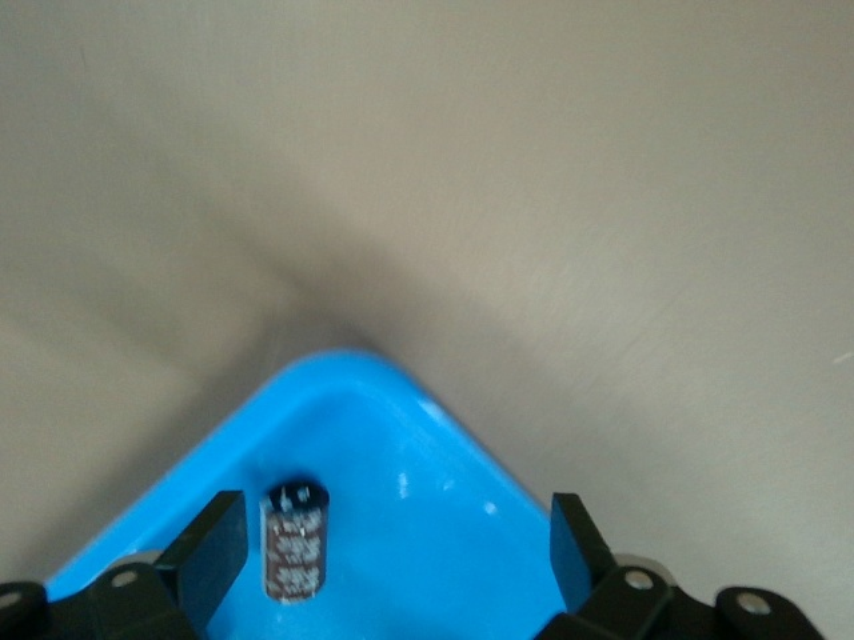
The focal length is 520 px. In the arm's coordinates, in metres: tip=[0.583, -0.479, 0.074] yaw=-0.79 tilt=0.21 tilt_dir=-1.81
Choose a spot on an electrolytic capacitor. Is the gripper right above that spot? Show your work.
Electrolytic capacitor: pixel (296, 542)
Going straight down, the gripper lands at: (390, 420)
Error right in the image ≈ -0.041 m
Error up in the image ≈ -0.040 m
Image right, in the arm's axes = (cos(yaw), sin(yaw)) = (cos(-0.79), sin(-0.79)) = (0.704, -0.710)
Image up, in the arm's axes = (-sin(yaw), cos(yaw)) = (0.710, 0.704)
Move = error right · image right + error up · image up = -0.041 · (0.704, -0.710) + (-0.040) · (0.710, 0.704) = (-0.057, 0.001) m
Goal = tip + move = (0.583, -0.479) + (-0.057, 0.001) = (0.526, -0.478) m
Length of the move = √((-0.057)² + 0.001²) = 0.057 m
Lined up (within 0.02 m)? 0.057 ≥ 0.02, so no
